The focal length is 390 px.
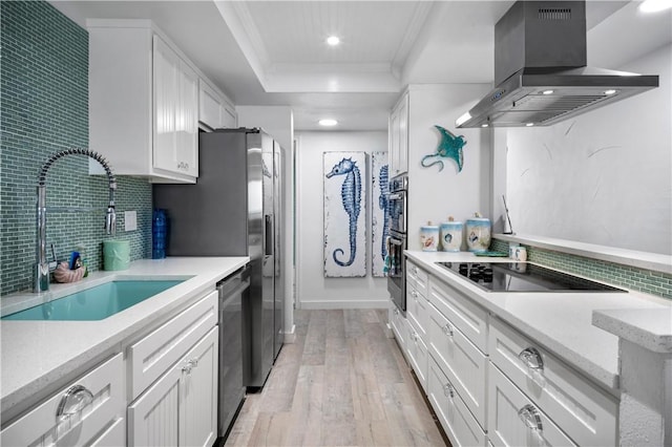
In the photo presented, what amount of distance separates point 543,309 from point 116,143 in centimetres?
204

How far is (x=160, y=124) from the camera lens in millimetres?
2076

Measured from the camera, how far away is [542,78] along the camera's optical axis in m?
1.74

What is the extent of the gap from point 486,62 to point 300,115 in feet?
6.59

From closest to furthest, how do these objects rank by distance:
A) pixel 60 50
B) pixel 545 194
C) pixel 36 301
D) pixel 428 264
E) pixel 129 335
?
pixel 129 335 < pixel 36 301 < pixel 60 50 < pixel 428 264 < pixel 545 194

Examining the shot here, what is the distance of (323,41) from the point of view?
9.40 ft

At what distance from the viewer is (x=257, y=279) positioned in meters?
2.72

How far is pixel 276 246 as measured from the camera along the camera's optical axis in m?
3.21

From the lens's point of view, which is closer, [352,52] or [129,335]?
[129,335]

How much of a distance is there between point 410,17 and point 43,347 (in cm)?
251

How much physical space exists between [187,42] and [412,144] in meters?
1.77

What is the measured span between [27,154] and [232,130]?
127 centimetres

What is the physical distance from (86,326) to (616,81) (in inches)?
86.3

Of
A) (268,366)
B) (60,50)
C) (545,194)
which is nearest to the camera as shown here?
(60,50)

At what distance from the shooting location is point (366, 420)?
2.33 metres

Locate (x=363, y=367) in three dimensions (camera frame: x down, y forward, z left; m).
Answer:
(1.14, 3.11, -0.22)

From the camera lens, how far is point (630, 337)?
65cm

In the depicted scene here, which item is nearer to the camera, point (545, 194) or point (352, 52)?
point (352, 52)

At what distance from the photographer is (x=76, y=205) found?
1897 millimetres

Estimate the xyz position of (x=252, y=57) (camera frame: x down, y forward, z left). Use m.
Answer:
(-1.18, 2.79, 0.59)

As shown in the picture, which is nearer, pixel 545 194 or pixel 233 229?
pixel 233 229

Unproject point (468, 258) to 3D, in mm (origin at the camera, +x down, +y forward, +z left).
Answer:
(239, 2668, -901)

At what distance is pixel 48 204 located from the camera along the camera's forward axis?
1.72m
